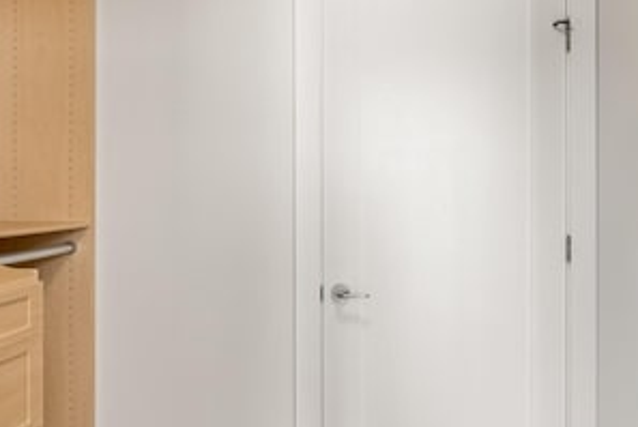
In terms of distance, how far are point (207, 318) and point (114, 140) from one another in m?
0.72

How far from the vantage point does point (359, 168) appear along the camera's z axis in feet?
8.92

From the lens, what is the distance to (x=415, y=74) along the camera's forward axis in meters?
2.69

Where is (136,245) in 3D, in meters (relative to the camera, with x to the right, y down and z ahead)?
(-0.65, 0.11, 2.81)

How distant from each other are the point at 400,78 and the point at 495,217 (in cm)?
61

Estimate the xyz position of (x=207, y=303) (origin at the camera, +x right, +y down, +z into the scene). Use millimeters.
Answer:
(-394, 322, 2786)

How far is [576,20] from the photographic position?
262 centimetres

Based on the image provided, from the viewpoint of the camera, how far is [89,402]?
2816 mm

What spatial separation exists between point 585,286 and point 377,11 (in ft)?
4.08

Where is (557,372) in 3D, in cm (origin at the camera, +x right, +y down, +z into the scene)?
(86, 57, 267)

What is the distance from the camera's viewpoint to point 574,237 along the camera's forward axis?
264cm

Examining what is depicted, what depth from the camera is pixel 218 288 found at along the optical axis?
2.78 meters

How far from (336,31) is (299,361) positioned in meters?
1.19

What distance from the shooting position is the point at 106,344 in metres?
2.83

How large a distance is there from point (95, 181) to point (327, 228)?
0.85m

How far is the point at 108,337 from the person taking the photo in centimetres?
283

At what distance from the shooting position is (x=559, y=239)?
2663 mm

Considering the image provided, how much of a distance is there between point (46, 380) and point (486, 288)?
1606 mm
